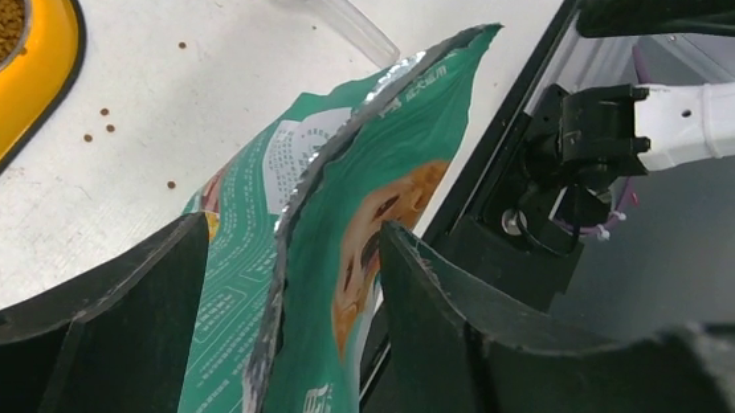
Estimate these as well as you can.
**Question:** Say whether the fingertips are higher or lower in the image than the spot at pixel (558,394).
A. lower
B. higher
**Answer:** B.

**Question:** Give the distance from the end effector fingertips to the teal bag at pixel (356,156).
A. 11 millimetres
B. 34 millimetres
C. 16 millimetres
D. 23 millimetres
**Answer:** B.

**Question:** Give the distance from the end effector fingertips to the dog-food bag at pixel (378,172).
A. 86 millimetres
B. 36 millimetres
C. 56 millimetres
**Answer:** C.

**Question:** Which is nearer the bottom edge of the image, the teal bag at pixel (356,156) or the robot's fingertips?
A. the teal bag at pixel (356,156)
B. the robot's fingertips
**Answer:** B.

